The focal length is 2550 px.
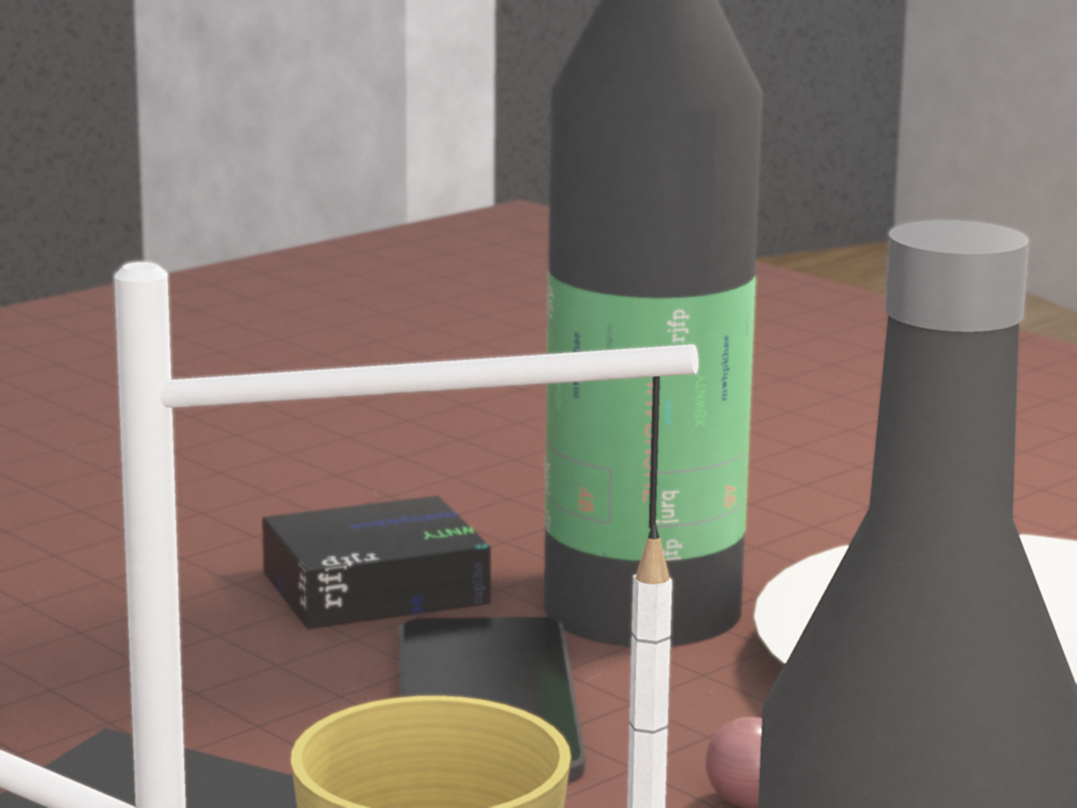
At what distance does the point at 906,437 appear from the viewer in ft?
1.816

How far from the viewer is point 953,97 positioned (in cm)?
472.1

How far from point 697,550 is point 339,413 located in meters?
0.358

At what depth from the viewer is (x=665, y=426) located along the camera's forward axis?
1059 millimetres

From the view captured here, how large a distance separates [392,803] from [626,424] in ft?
1.054

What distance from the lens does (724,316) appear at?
105.6cm

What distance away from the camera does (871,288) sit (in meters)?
4.616

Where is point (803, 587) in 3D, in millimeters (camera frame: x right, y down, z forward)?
(115, 80, 1107)

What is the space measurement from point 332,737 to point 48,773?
16.2 centimetres

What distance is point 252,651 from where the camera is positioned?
3.547 ft

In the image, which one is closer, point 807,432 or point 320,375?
point 320,375

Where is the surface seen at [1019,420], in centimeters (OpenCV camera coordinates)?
(26.2, 0.9, 139.1)

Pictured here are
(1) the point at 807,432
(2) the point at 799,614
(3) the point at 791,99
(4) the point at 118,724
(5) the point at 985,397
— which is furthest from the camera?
(3) the point at 791,99

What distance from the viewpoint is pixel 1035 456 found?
1.334m

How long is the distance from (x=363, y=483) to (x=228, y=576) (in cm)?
13.8

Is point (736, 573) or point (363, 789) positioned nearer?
point (363, 789)

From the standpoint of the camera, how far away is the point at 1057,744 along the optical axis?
1.840 ft
